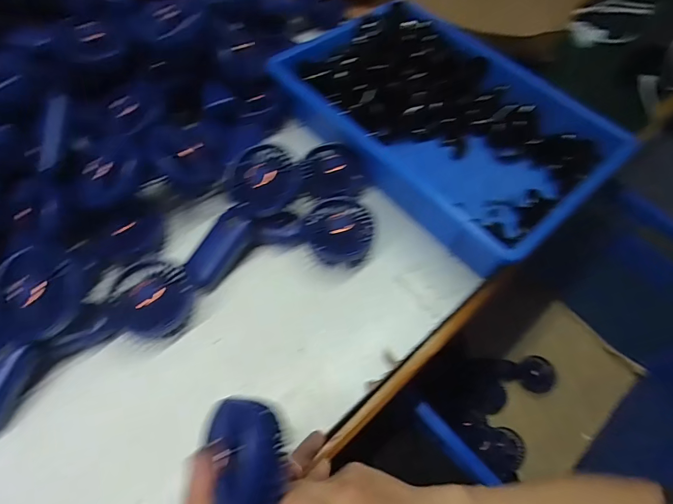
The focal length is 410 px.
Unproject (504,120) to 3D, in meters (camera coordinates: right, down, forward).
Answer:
(0.248, -0.195, 0.612)

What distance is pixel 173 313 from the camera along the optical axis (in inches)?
17.56

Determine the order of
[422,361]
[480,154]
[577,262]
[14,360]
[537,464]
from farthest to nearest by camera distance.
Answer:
[577,262]
[537,464]
[480,154]
[422,361]
[14,360]

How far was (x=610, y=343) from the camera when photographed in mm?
1108

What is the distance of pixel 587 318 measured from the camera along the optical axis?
3.637ft

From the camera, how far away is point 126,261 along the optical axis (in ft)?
1.560

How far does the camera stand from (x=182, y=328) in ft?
1.461

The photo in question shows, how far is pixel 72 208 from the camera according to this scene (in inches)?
16.80

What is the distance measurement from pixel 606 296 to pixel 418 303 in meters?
0.827

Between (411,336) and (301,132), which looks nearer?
(411,336)

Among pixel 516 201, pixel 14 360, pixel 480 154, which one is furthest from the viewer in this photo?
pixel 480 154

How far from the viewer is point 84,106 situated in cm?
49.6

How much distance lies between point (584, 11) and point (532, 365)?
2.761 feet

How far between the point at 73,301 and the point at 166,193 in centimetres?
16.0

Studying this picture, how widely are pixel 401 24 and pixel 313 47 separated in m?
0.151

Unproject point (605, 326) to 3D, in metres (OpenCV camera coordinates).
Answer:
(0.724, 0.202, 1.099)

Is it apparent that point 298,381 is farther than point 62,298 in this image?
Yes

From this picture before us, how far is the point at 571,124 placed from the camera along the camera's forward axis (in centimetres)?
56.3

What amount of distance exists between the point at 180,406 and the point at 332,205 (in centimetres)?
28.1

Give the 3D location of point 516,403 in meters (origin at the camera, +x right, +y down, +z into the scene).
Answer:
(0.459, 0.389, 1.034)

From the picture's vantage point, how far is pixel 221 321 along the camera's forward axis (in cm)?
45.6

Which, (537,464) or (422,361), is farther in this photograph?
(537,464)

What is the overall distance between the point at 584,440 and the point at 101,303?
1093mm
